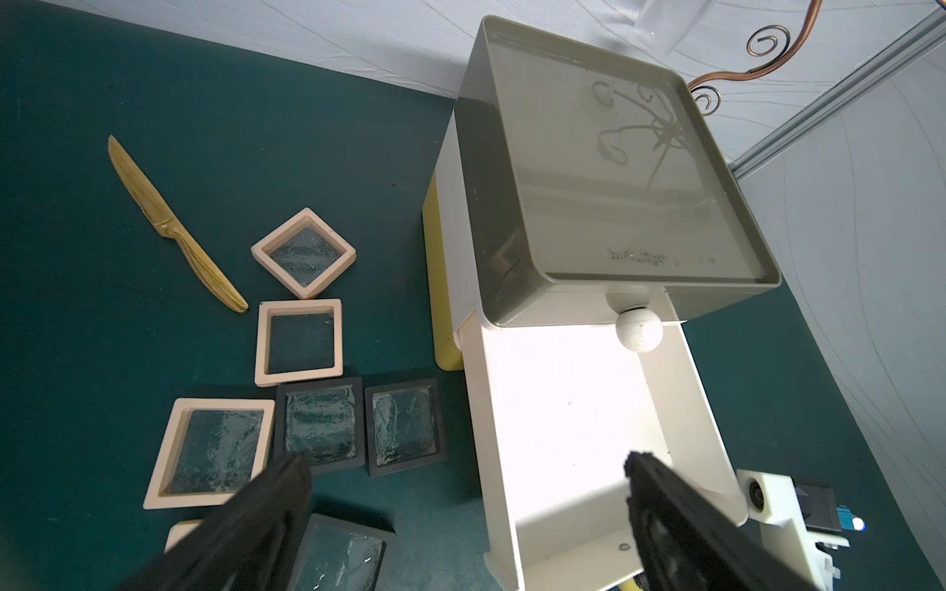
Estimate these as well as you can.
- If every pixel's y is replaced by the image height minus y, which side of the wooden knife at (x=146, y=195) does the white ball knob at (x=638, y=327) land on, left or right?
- right
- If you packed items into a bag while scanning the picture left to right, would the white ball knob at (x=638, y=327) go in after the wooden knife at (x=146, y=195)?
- yes
